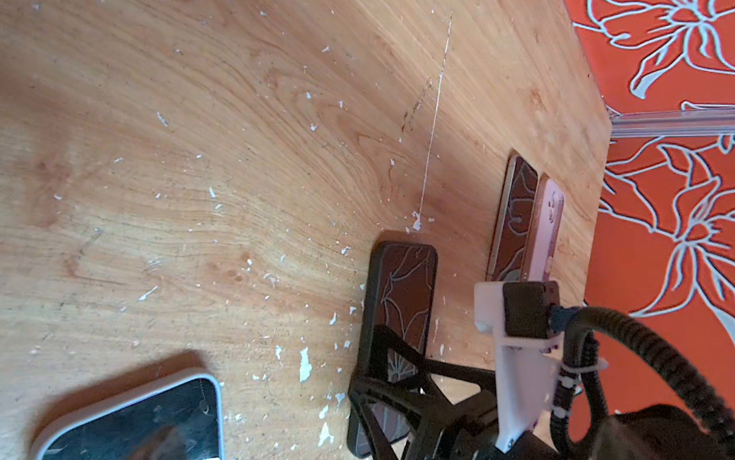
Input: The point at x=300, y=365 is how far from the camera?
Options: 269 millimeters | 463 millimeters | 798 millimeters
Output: 269 millimeters
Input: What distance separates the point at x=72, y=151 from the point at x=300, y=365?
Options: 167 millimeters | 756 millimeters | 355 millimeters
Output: 167 millimeters
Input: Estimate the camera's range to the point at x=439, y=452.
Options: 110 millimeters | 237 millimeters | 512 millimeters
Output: 237 millimeters
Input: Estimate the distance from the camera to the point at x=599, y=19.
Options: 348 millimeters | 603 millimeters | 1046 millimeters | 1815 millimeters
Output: 603 millimeters
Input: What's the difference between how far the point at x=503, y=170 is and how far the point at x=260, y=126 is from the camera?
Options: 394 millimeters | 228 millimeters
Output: 228 millimeters
